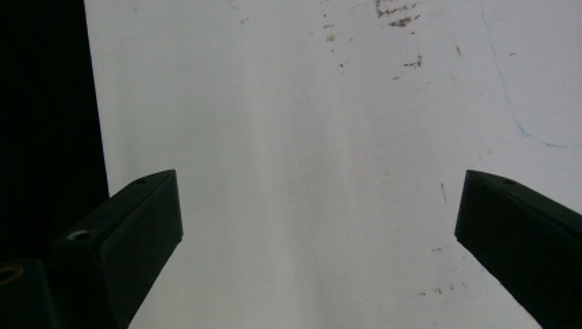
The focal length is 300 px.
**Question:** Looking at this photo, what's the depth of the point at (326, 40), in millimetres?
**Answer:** 226 millimetres

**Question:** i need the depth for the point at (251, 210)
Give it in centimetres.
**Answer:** 21.5 centimetres

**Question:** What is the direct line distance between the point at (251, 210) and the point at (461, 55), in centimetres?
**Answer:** 19.3 centimetres

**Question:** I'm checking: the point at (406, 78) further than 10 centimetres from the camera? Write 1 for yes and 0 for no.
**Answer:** 1

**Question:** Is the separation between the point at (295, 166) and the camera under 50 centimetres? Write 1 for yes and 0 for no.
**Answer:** 1

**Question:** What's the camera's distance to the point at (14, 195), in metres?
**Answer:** 0.319 metres

